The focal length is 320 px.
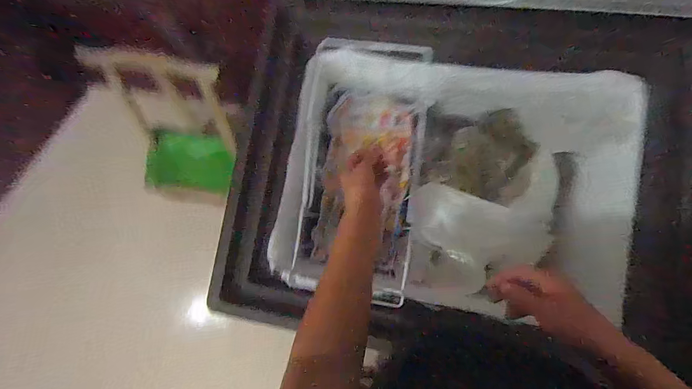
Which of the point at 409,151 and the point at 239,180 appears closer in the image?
the point at 239,180

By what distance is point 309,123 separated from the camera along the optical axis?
1.878ft

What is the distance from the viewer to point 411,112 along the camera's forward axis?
26.33 inches

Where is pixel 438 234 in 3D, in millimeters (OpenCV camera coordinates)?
(159, 68, 554)

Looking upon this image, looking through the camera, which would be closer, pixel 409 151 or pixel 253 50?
pixel 253 50

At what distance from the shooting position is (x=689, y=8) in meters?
0.387

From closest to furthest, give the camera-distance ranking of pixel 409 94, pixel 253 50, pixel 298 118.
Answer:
1. pixel 253 50
2. pixel 298 118
3. pixel 409 94

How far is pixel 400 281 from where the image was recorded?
1.662 feet

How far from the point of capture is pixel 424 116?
670 millimetres

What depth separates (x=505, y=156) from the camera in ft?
2.133

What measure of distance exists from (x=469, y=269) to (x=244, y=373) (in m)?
0.391

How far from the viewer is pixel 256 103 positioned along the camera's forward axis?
0.524 meters

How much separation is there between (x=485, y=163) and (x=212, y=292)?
563 millimetres

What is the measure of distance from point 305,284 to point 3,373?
37.0 cm

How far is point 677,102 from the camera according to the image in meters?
0.434

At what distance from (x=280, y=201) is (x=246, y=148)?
104 millimetres

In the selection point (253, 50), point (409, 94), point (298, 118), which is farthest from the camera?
point (409, 94)

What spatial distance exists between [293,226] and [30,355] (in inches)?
14.66

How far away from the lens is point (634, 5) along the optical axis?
1.400ft

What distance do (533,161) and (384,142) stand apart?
29.7cm

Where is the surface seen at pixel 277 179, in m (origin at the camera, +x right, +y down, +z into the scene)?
(-0.116, -0.026, 0.552)

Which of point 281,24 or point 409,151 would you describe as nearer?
point 281,24

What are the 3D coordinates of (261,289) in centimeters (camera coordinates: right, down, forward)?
(-14.0, 15.8, 53.8)
